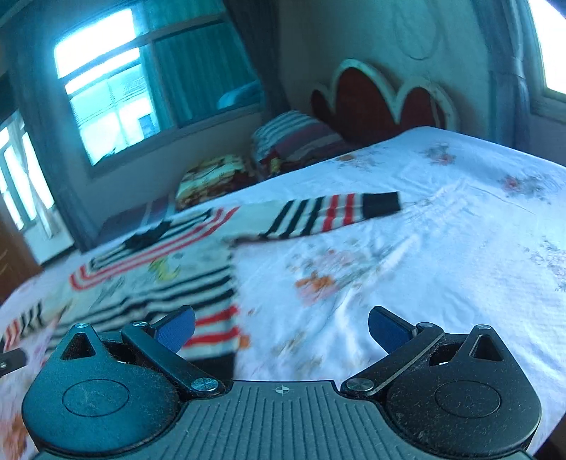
> Calculate the distance from the scalloped red headboard at (382, 99) to the floral-sheeted bed at (442, 226). Measure in feet. Roughly is fine. Return JSON.
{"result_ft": 4}
> If I drew a straight line from pixel (277, 62) to pixel (489, 114), how long would it be, in feet? Roughly is fine. Return JSON.
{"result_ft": 5}
> Need the closer of pixel (279, 38) and the floral-sheeted bed at (442, 226) to the camera. Return JSON.
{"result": "floral-sheeted bed at (442, 226)"}
> Does the gap between the lens and pixel (263, 86) exceed 4 feet? Return JSON.
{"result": true}
> So how far is pixel (279, 38) from pixel (382, 372), in feet? Roughly is fine. Return JSON.
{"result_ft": 8}
> depth from camera for the scalloped red headboard at (382, 99)
Measure in feet. Roughly is fine. Return JSON.
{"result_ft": 4}
> If I'm looking through this camera, how far away is pixel (126, 142), in feet? Roughly is fine. Return JSON.
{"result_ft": 6}
> Tell me the distance from the viewpoint to pixel (277, 62). Measure in feet. Roughly is fine. Return JSON.
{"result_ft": 6}
